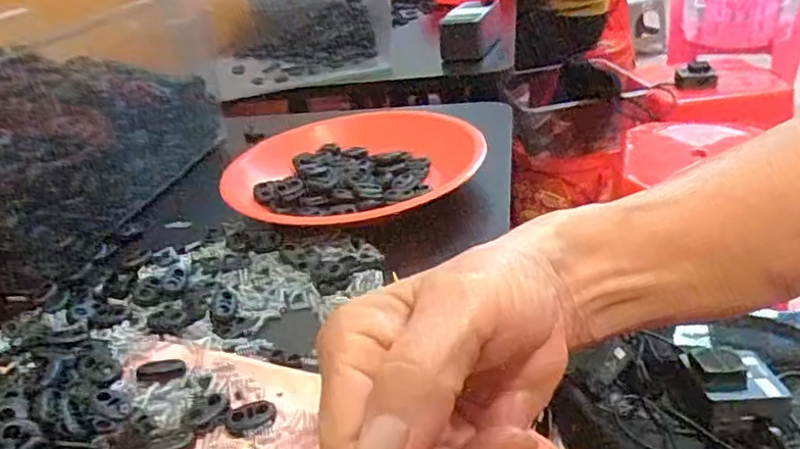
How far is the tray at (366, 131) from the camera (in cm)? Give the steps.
Endpoints: (219, 194), (487, 141)
Real size ≈ 20.6 cm
Size in pixels = √((487 − 219)² + (194 − 141)²) = 273 px
Focal length ≈ 590 px
Depth = focal length × real size / size in pixels = 590 × 20.6 / 273 = 44.5 cm
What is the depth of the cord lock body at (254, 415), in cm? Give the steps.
Endpoints: (225, 424), (276, 408)
Real size ≈ 2.3 cm
Size in pixels = √((276 − 225)² + (424 − 408)²) = 53 px
Depth = focal length × real size / size in pixels = 590 × 2.3 / 53 = 25.6 cm
